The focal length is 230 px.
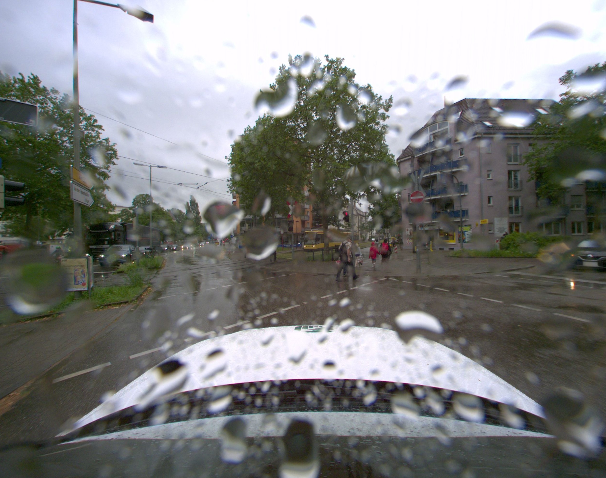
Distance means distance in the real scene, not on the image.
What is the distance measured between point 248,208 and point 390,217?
28.6 m

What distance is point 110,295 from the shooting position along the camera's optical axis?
22.9ft

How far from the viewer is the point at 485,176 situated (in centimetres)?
2362

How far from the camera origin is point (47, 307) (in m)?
6.01

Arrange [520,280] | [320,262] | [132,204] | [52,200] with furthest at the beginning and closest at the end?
[132,204] → [52,200] → [320,262] → [520,280]

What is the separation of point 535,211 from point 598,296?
2547cm

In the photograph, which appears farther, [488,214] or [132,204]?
[132,204]

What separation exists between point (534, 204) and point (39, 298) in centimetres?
3649

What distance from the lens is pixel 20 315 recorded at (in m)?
5.52

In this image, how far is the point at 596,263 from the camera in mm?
9374

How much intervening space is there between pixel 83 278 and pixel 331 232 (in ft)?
107

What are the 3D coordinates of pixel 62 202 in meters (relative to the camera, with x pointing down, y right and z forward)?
(-3.16, -20.92, 21.07)

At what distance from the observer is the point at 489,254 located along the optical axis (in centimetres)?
1679

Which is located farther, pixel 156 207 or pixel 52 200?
pixel 156 207

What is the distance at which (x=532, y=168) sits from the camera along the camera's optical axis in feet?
70.8

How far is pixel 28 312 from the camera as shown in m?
5.66

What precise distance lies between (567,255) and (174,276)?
749 inches

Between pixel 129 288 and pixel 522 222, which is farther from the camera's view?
pixel 522 222

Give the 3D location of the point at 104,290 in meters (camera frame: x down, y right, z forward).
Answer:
(1.54, -5.95, 7.21)

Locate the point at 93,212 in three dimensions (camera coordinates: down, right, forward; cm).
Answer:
(-269, -2177, 2504)

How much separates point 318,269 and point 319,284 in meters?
4.26

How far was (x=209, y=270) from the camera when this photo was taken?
33519 millimetres

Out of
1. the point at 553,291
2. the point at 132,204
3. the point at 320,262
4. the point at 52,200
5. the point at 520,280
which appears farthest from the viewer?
the point at 132,204
